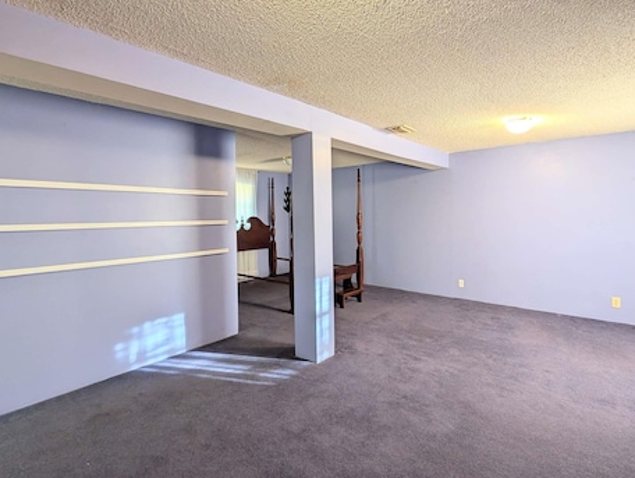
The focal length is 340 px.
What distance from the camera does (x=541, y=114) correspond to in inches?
119

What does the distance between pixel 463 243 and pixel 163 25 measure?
4.63 meters

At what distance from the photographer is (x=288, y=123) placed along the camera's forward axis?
8.88ft

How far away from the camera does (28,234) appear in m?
2.55

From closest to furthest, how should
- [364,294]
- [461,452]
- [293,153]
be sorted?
[461,452] < [293,153] < [364,294]

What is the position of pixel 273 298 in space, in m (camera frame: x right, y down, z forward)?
(-0.65, 0.91, 5.46)

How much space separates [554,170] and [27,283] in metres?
5.42

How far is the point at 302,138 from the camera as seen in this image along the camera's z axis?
9.77 ft

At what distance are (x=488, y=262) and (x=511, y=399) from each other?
2751 millimetres

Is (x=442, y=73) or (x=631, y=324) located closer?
(x=442, y=73)

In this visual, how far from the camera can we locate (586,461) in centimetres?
179

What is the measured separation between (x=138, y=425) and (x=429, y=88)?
3.00 meters

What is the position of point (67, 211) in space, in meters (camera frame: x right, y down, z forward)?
(-1.87, -0.22, 2.71)

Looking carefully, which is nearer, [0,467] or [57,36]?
[57,36]

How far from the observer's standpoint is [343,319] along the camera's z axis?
4.32 m

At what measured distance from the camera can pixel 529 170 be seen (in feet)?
14.2

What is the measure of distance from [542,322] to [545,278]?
67 centimetres

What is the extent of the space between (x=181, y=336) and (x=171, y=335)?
0.10 meters

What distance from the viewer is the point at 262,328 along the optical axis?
4.08m

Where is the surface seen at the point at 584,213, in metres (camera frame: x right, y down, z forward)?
(3.26, -0.32, 3.96)

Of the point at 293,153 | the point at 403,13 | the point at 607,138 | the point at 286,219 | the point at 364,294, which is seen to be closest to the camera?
the point at 403,13

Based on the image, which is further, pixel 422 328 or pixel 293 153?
pixel 422 328

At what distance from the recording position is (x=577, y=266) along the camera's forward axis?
4067mm
